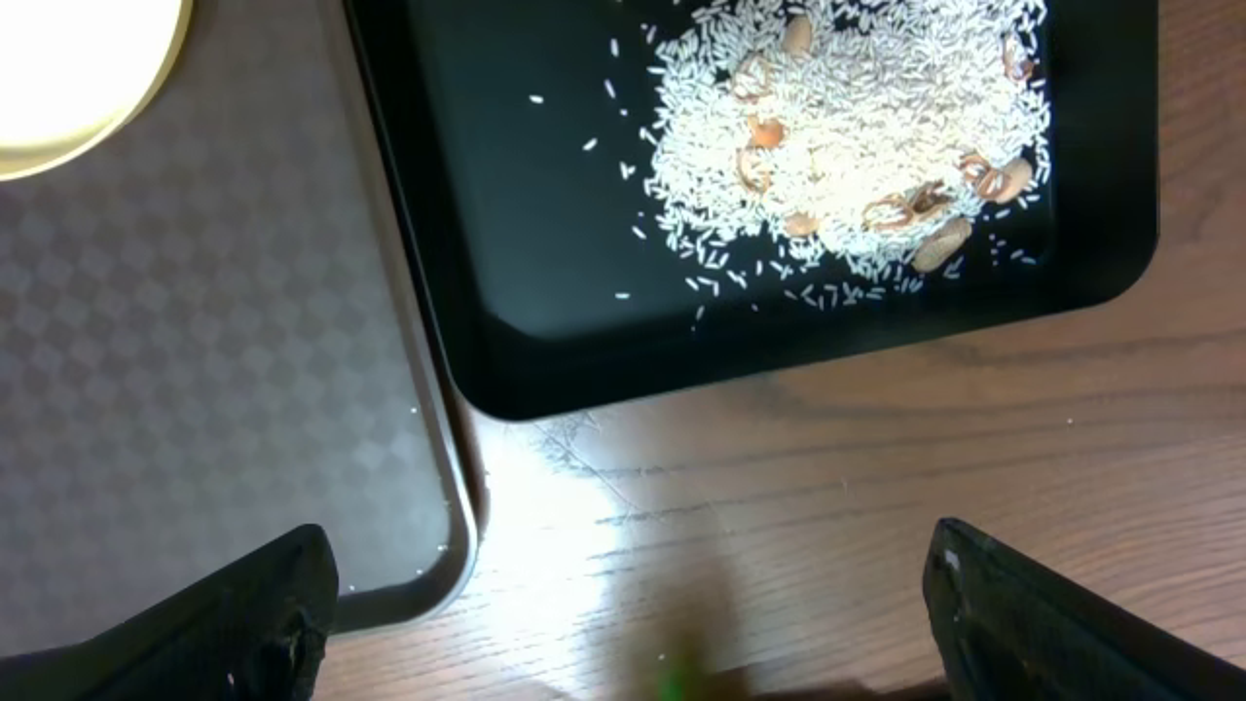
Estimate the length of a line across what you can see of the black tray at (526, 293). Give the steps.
Real span ≈ 29.0 cm
Edges: (396, 210), (1157, 210)
Span in pixels = 1157 − 396 = 761 px
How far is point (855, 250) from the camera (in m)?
0.269
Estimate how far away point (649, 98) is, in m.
0.255
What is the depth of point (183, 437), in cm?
28.2
